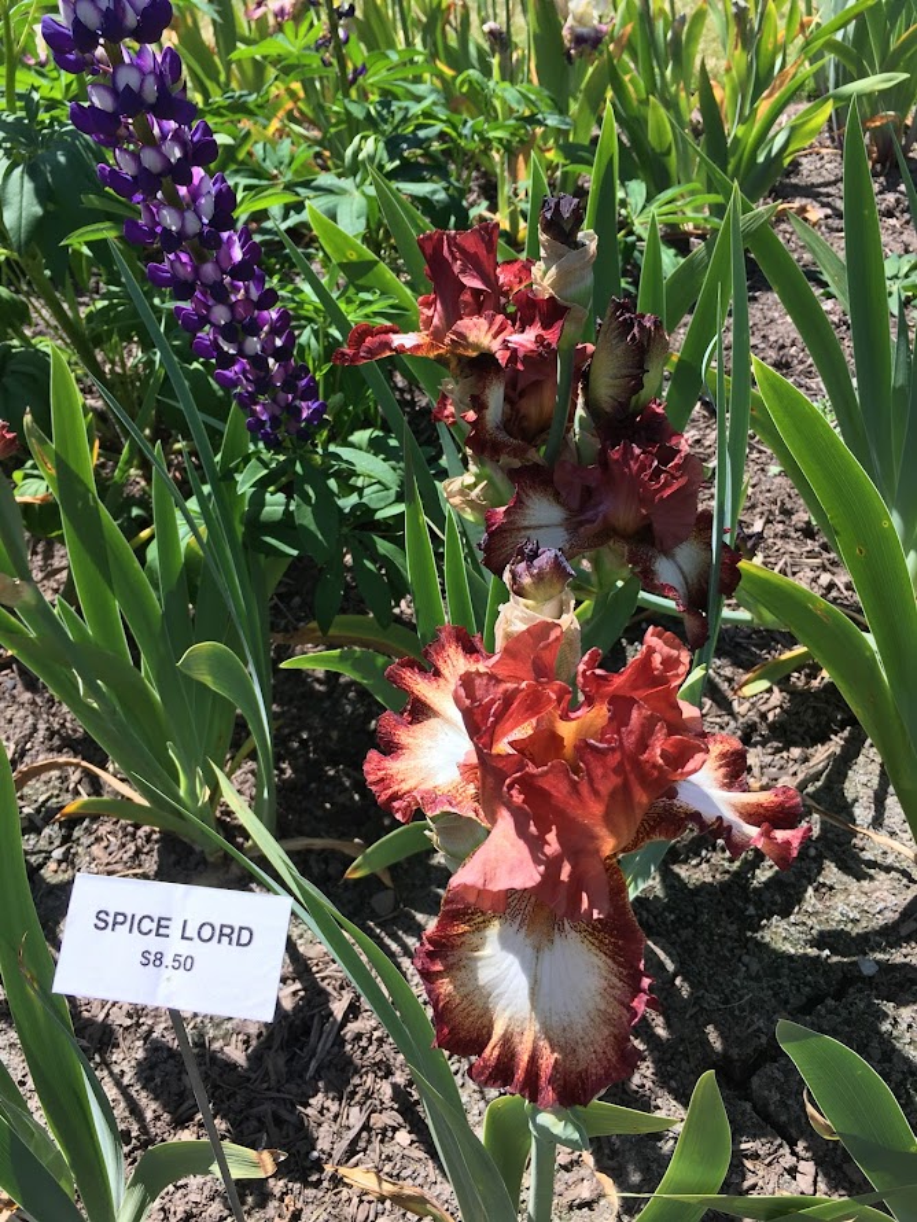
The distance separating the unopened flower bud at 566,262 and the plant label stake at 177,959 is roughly 29.4 cm.
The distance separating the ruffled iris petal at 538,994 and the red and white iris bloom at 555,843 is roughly 5.0 cm.
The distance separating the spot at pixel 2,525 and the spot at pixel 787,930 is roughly 42.3 cm.
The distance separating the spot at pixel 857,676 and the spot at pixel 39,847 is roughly 45.2 cm.
